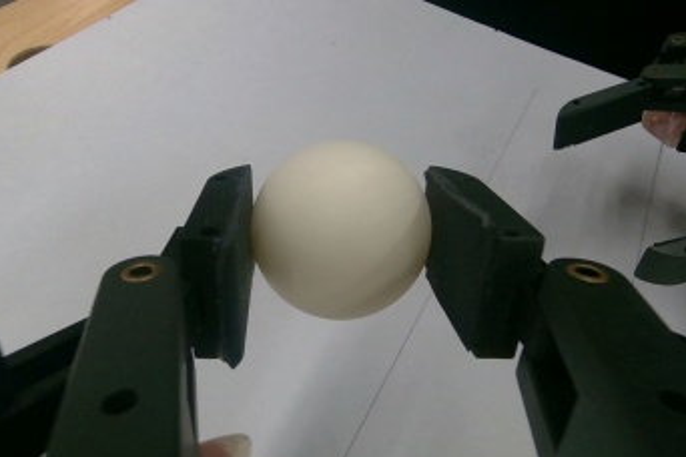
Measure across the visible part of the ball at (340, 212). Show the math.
Physical size ≈ 4.5 cm
Edge pixels: (340, 141), (340, 319)
Size in pixels = 319 - 141 = 178 px
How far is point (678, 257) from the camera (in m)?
0.155
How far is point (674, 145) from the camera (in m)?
0.211
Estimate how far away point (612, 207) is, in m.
0.270
